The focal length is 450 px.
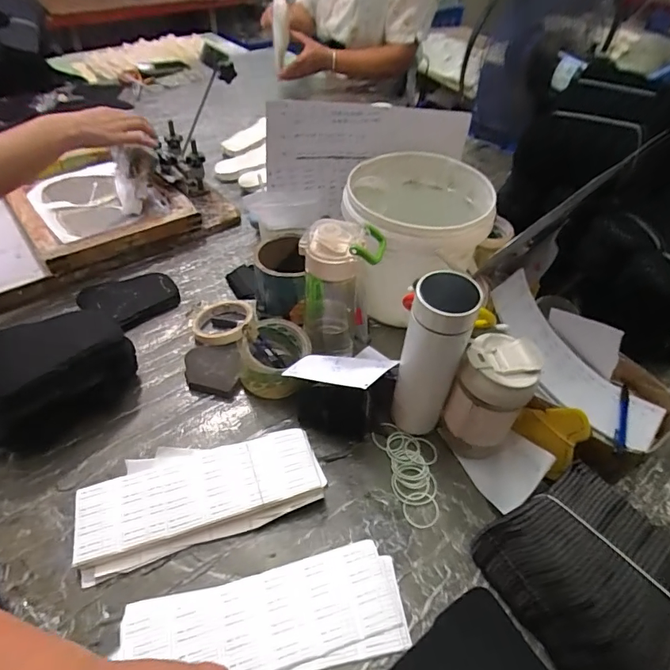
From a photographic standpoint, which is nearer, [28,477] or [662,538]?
[662,538]

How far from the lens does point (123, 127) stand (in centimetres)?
73.6

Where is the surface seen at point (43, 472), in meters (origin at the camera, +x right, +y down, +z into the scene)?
(-0.341, 0.161, 0.529)

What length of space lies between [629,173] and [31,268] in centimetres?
94.7

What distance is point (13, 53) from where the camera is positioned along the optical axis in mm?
1136

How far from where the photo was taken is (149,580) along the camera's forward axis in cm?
45.7

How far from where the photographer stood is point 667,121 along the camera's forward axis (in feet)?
2.166

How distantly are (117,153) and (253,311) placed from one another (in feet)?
1.321

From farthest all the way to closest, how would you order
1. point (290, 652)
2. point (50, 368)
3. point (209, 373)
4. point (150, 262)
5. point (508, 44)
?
point (508, 44) > point (150, 262) > point (209, 373) > point (50, 368) > point (290, 652)

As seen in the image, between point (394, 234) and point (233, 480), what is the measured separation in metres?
0.355

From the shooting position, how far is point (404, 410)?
575 mm

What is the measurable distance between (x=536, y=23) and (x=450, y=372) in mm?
965

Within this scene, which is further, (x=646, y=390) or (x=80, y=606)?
(x=646, y=390)

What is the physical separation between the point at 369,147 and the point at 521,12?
0.603 metres

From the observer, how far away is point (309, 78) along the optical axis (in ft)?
4.264

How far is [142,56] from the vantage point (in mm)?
1383

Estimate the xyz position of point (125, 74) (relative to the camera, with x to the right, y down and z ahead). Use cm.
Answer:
(-58.6, -73.0, 126.6)

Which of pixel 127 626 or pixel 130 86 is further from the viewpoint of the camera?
pixel 130 86

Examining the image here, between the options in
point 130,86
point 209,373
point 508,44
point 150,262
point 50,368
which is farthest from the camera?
point 130,86

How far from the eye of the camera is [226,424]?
23.08 inches

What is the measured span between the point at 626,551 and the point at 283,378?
0.397 metres

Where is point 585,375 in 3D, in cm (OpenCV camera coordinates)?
(31.7, 5.2, 57.2)

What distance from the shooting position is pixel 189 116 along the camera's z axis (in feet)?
3.966
